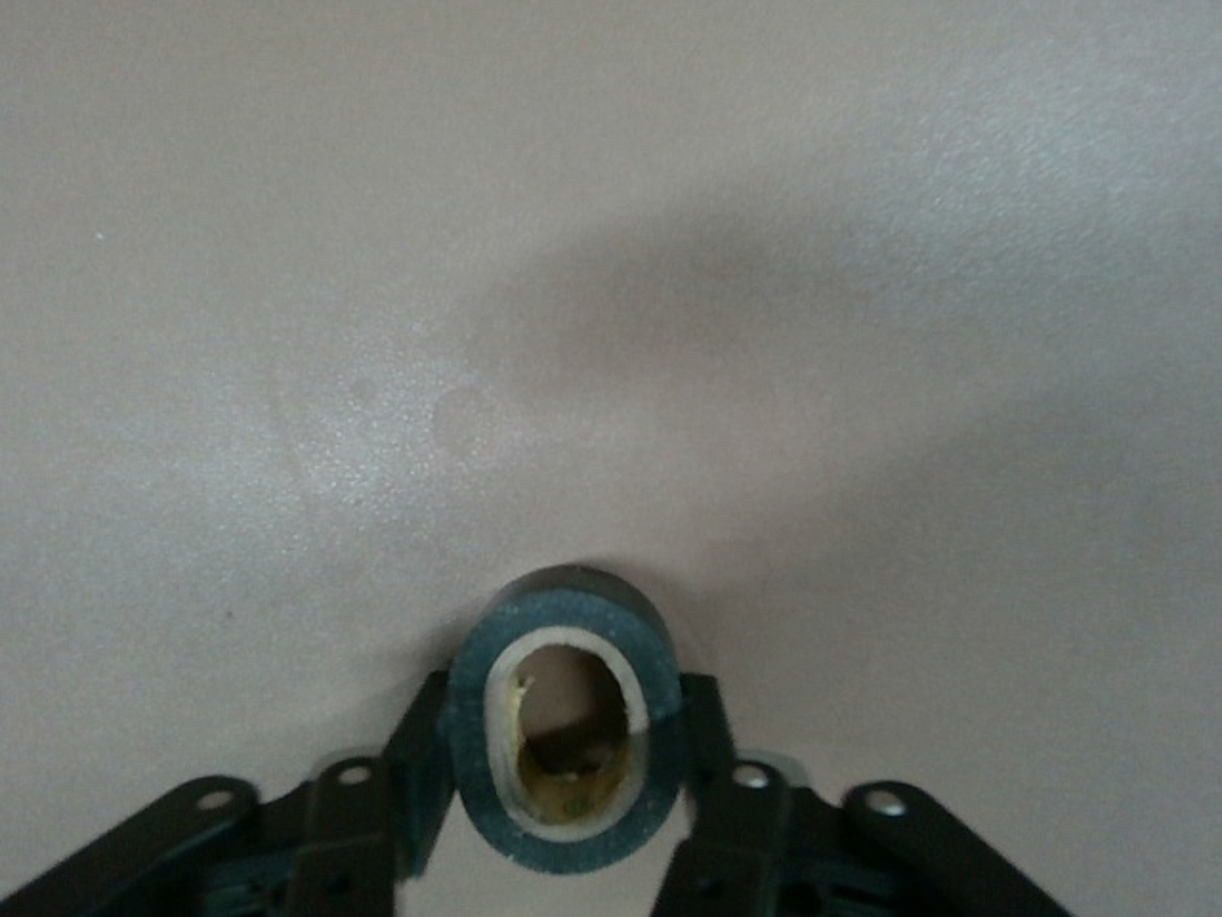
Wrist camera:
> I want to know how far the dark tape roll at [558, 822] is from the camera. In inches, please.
Close to 5.5 inches.
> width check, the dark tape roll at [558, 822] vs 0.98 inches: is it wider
yep
